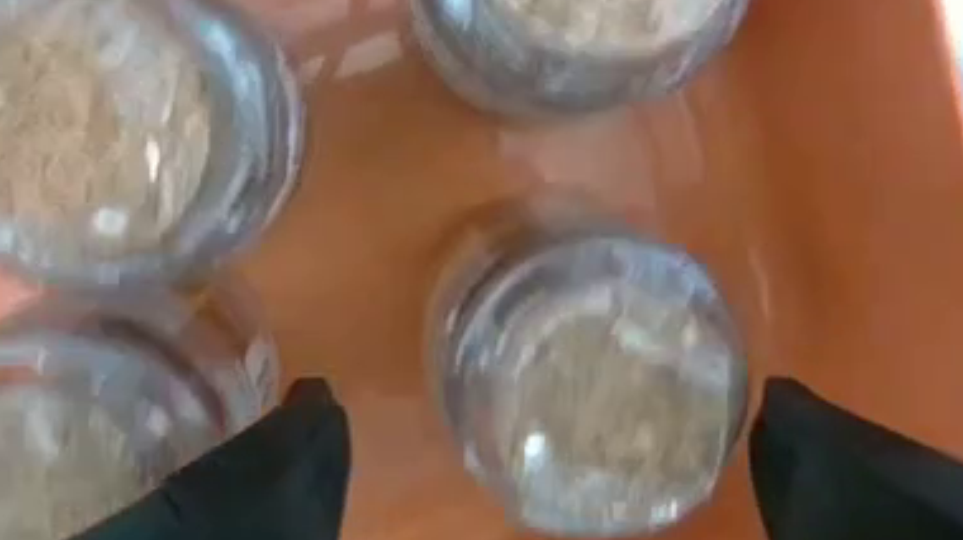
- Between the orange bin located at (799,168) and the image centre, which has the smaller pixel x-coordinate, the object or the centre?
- The centre.
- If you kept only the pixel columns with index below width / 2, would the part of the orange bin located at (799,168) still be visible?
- No.
